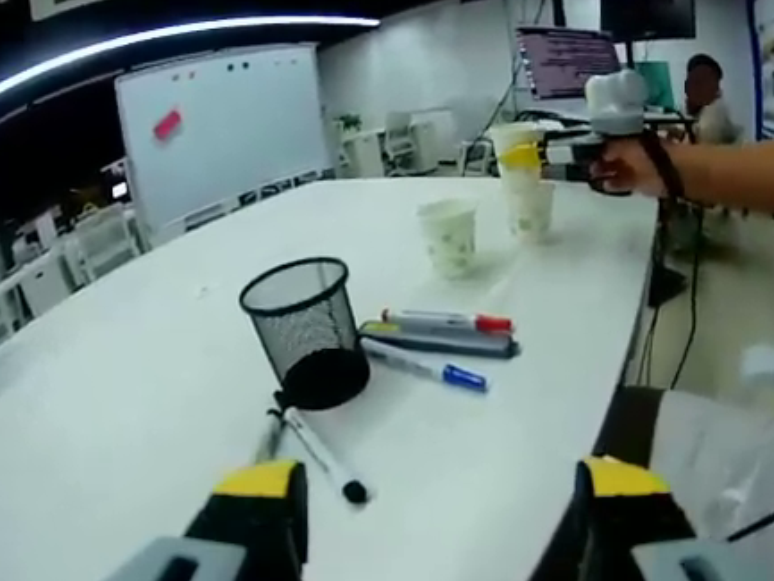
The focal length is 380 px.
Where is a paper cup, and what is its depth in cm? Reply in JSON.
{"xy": [449, 218], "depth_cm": 41.6}
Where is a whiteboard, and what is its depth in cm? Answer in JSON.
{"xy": [242, 129], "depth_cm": 124.0}
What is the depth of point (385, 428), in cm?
25.9
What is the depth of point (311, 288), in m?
0.31
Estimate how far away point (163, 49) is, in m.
3.15
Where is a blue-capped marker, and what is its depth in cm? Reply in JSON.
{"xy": [388, 356], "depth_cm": 32.6}
